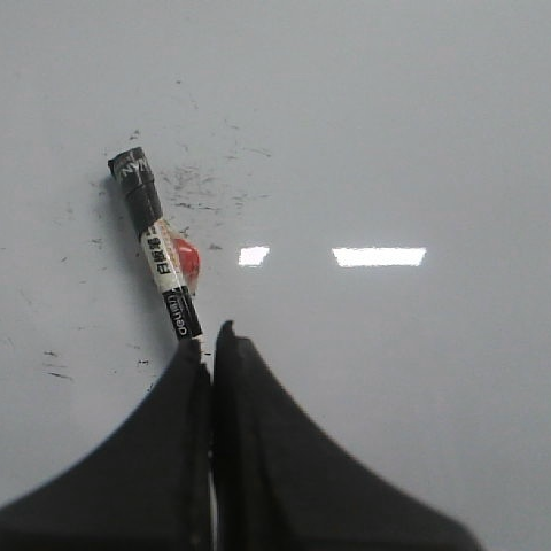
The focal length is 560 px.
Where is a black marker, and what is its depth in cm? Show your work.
Pixel: (129, 167)
Edges: (124, 153), (197, 336)
Apparent span = √((197 − 124)² + (336 − 153)²) = 197 px
Actual span ≈ 10.8 cm
Distance = focal length × actual span ÷ apparent span = 560 × 10.8 ÷ 197 = 30.7 cm
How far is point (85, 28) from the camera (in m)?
0.343
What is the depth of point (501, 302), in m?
0.334
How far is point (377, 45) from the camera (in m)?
0.348
